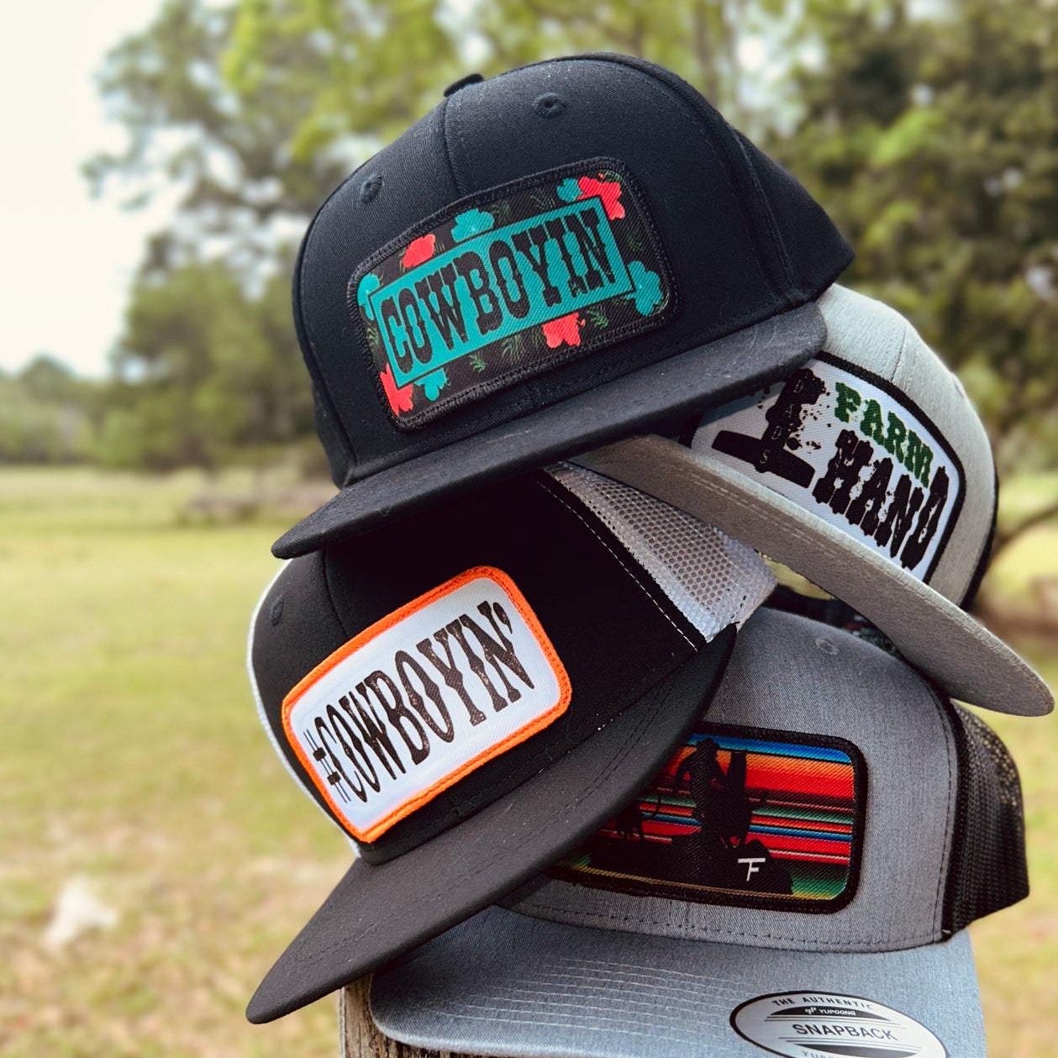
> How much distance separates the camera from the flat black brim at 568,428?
Close to 48.2 centimeters.
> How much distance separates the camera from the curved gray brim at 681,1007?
Close to 50.4 centimeters.
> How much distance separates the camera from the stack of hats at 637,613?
Close to 51.9 centimeters.
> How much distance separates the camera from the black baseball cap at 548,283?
Close to 51.0 centimeters.
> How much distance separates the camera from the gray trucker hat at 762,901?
Close to 54.2 centimeters.
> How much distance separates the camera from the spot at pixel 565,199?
Close to 51.3 centimeters.
